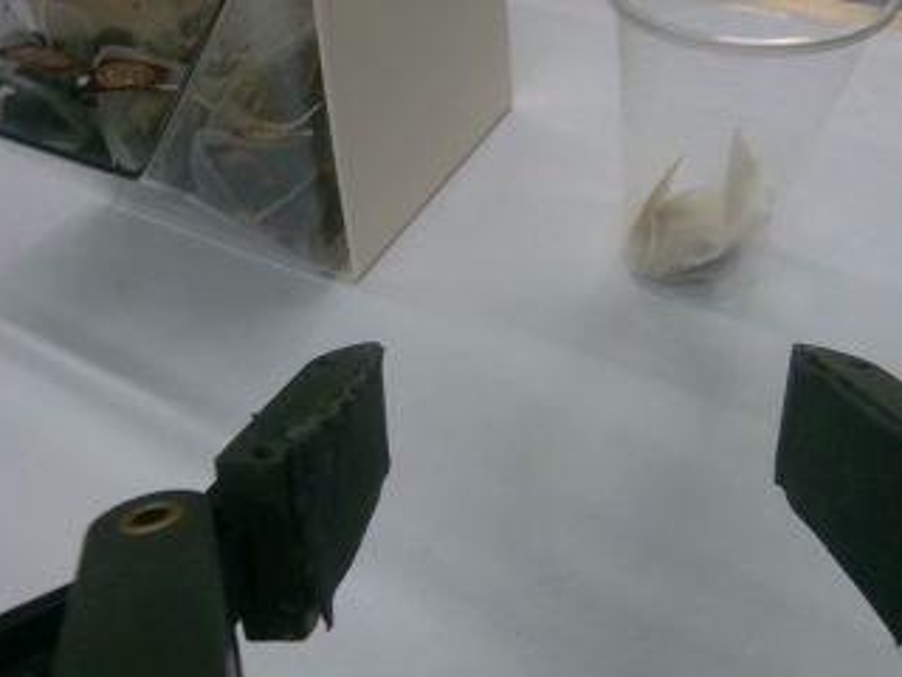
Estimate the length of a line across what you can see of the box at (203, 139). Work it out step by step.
Physical span ≈ 15.7 cm
Opposite edges: (15, 139), (480, 139)
Apparent span = 480 - 15 = 465 px
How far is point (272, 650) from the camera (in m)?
0.151
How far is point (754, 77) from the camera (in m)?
0.137
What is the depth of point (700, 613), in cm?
15.2
